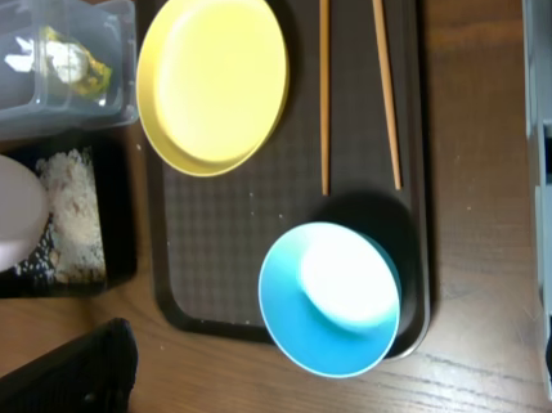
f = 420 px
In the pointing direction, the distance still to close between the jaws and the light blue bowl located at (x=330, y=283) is 23.0 cm.
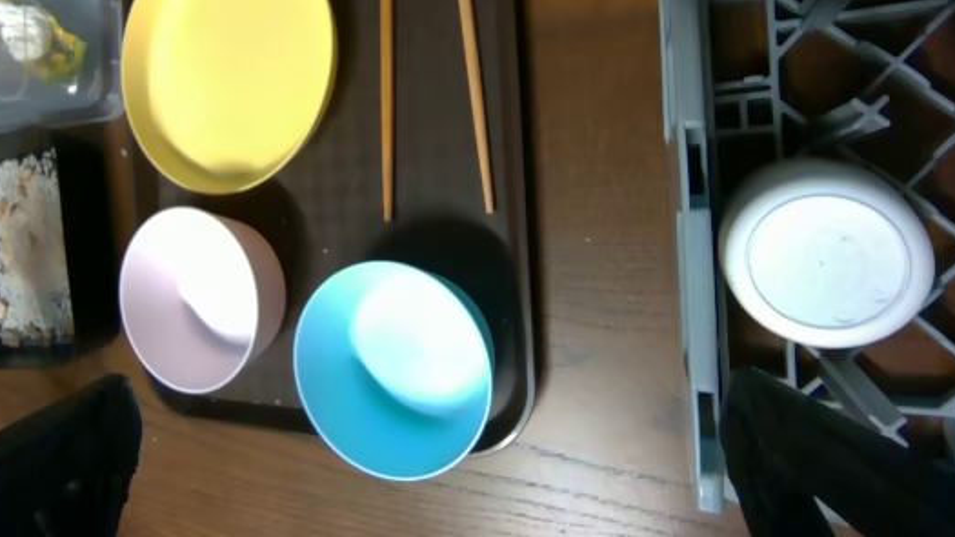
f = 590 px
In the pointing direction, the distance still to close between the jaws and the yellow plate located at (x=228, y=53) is 34.5 cm.
